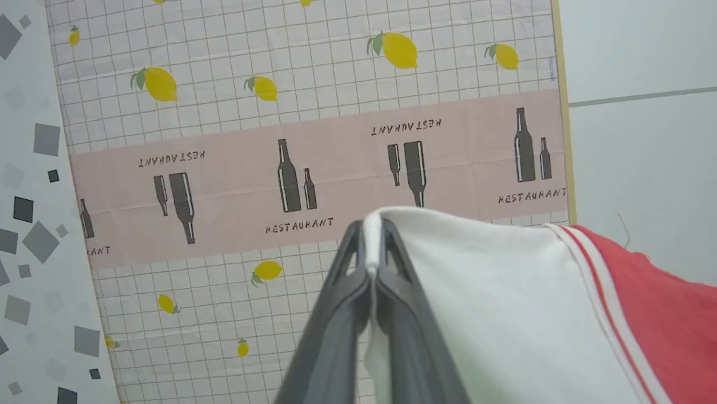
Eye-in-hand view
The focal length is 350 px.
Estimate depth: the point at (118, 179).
84.6 cm
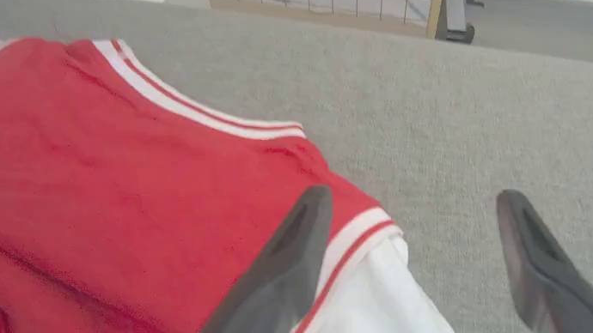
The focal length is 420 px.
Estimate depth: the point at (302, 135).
26.3 cm
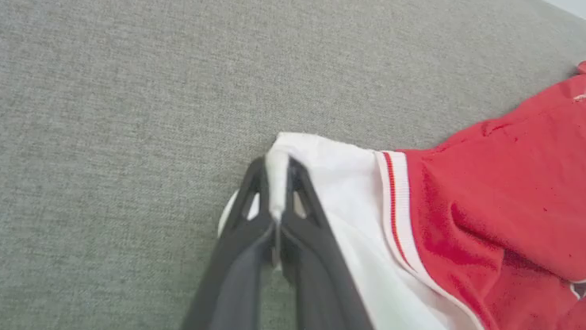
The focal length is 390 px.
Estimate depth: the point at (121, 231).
13.6 cm
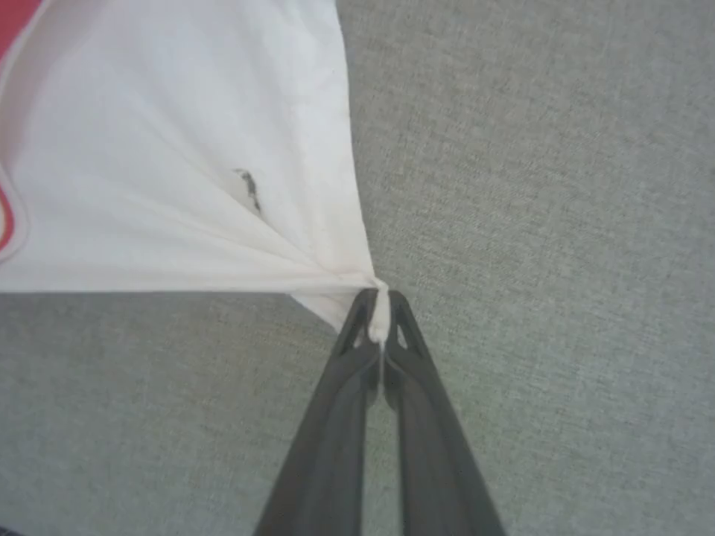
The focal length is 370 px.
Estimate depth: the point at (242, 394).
12.3 cm
